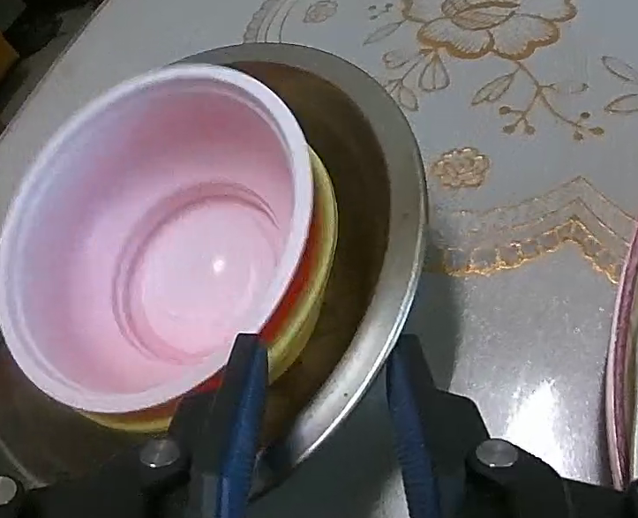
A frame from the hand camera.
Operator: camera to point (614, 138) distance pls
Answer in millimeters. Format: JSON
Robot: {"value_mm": 177}
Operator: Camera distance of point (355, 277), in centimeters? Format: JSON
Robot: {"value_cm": 14.3}
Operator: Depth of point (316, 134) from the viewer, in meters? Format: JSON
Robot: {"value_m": 0.171}
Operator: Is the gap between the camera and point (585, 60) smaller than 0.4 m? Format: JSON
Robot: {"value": true}
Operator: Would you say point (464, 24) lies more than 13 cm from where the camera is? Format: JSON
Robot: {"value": true}
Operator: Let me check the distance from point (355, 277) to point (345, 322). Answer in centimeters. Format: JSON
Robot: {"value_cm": 1.3}
